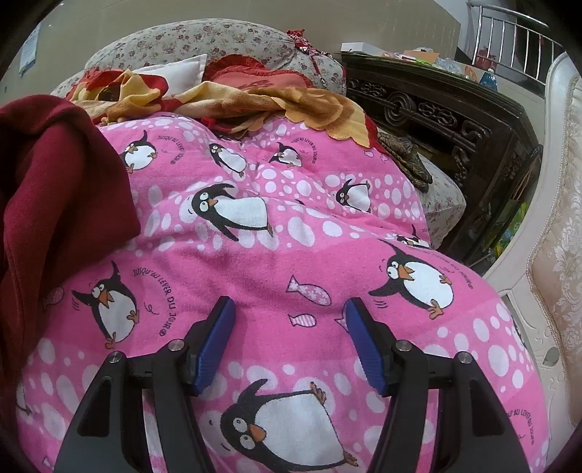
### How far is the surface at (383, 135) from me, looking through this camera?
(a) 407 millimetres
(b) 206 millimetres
(a)

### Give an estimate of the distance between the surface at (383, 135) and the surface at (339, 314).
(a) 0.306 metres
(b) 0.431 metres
(b)

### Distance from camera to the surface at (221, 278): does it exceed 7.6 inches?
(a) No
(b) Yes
(a)

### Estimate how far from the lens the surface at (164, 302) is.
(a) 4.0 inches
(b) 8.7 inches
(a)

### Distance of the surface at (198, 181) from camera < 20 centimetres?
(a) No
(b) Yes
(b)

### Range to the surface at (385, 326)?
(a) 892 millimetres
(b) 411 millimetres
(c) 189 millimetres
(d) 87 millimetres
(d)

